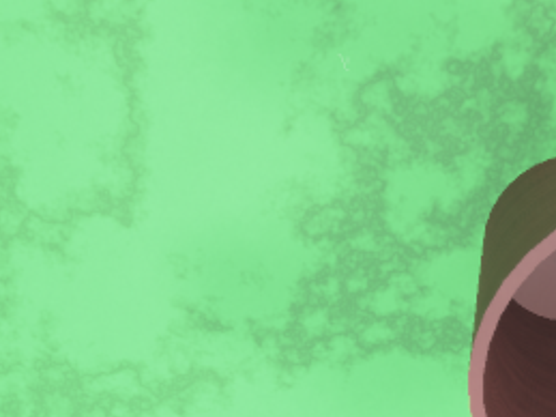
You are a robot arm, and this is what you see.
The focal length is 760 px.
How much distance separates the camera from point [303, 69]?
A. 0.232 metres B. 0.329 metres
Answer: A. 0.232 metres
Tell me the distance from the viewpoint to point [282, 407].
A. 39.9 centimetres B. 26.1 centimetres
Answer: B. 26.1 centimetres
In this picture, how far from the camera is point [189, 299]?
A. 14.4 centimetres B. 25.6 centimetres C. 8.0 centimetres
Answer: B. 25.6 centimetres
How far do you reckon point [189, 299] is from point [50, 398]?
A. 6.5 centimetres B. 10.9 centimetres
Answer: A. 6.5 centimetres
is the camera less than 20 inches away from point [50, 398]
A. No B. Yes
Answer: B. Yes
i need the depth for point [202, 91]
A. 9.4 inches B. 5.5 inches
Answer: A. 9.4 inches
